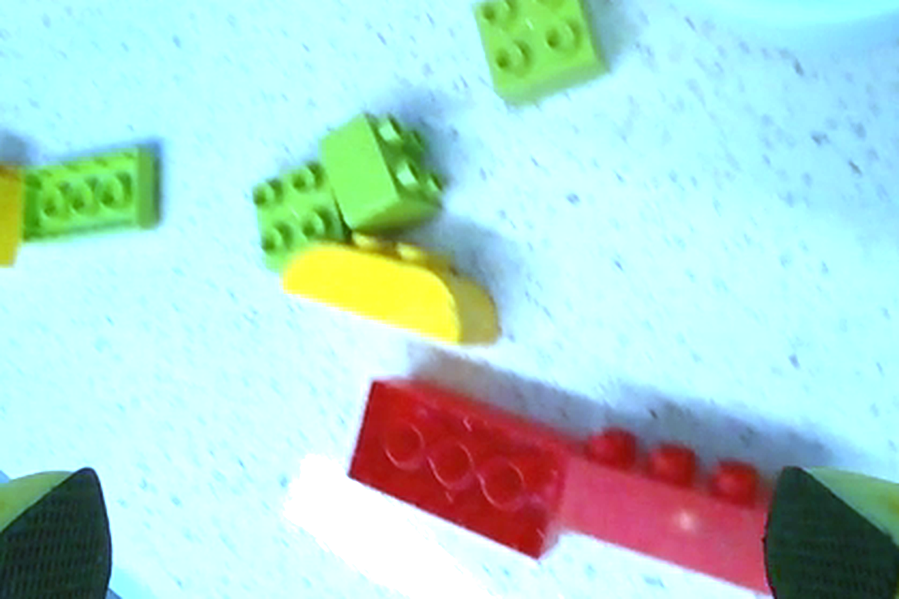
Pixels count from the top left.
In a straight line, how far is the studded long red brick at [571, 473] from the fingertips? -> 131 millimeters.
